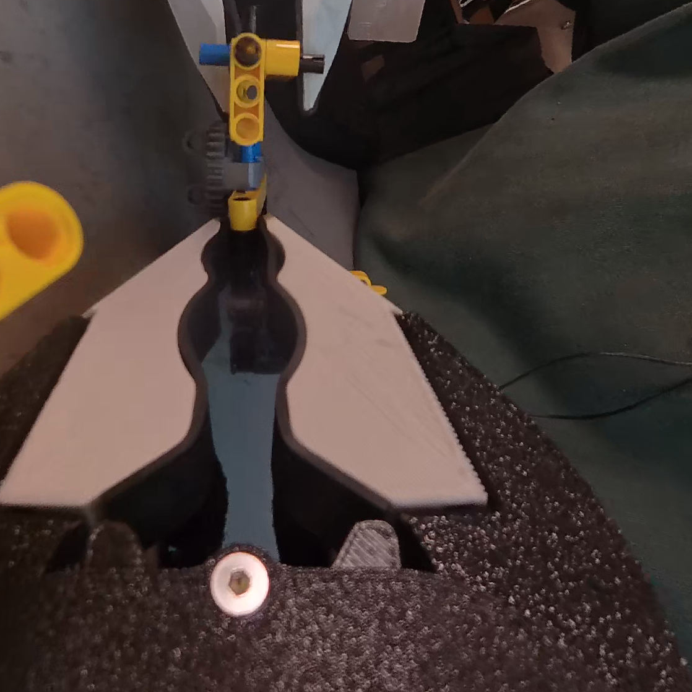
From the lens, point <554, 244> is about 10.5 inches away.
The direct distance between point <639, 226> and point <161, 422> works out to 9.9 inches.
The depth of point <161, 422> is 2.9 inches.
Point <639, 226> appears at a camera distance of 10.0 inches.
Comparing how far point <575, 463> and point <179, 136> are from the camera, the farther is point <575, 463>.
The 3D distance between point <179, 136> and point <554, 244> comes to 7.5 inches.
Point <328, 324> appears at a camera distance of 3.7 inches.
